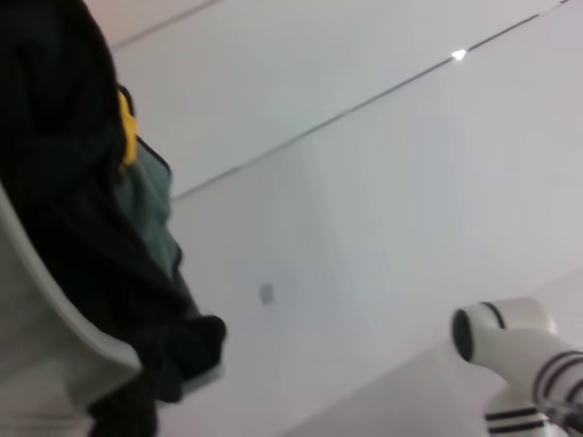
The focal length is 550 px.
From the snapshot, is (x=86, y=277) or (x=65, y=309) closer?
(x=65, y=309)

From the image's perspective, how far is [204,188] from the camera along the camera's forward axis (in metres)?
0.80

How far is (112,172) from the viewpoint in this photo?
276mm

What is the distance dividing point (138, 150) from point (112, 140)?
189 mm

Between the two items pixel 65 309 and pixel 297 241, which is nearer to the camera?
pixel 65 309

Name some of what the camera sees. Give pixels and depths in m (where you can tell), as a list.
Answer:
- yellow tag (128, 137)
- teal-grey cloth (150, 205): 0.436 m

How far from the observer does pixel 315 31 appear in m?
0.80

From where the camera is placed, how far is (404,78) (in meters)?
0.82

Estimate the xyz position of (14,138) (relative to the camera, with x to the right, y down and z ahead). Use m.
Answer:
(-0.105, -0.032, 0.217)

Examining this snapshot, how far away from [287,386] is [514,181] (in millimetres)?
462

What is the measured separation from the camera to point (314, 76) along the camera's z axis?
2.623 feet

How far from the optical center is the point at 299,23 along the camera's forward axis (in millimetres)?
799

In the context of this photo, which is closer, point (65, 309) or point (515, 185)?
point (65, 309)

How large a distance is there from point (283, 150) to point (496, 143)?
32.6 cm

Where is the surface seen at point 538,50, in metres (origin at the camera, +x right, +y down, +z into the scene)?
(0.389, -0.263, 0.860)

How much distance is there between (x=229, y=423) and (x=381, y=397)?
23.0 cm

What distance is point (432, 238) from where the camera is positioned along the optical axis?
83.9cm

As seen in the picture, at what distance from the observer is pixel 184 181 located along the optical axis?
788 mm
